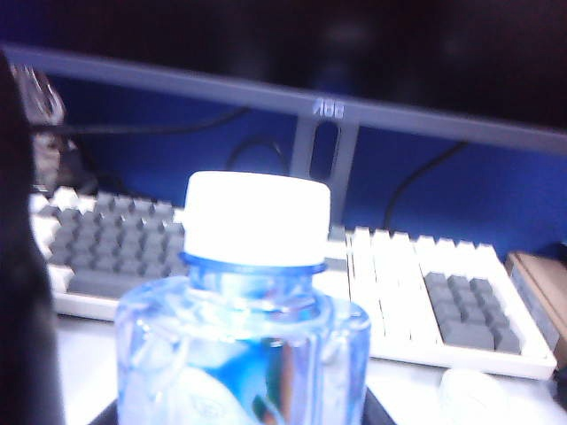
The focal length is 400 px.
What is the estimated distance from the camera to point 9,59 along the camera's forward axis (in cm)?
32.9

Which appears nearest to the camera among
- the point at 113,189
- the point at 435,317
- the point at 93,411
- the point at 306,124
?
the point at 93,411

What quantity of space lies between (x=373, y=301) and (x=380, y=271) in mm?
39

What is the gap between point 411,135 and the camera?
0.437 m

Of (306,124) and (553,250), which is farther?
(553,250)

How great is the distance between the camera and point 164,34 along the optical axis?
30.6 cm

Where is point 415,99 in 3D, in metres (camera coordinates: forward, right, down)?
(0.301, 0.094, -0.083)

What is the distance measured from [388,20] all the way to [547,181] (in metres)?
0.279

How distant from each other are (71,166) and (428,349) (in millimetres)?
415

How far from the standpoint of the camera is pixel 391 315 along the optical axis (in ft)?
1.037

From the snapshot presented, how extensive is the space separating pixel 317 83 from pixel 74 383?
0.268m

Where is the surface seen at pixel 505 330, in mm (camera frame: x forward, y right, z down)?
(307, 165, 91)

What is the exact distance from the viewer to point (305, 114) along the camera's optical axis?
1.036 ft

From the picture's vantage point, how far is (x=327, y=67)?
11.80 inches

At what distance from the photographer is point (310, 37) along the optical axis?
11.51 inches

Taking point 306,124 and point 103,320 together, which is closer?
point 103,320

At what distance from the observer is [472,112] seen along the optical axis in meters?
0.299

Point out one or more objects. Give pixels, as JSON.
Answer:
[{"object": "mineral water bottle", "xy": [244, 328]}]
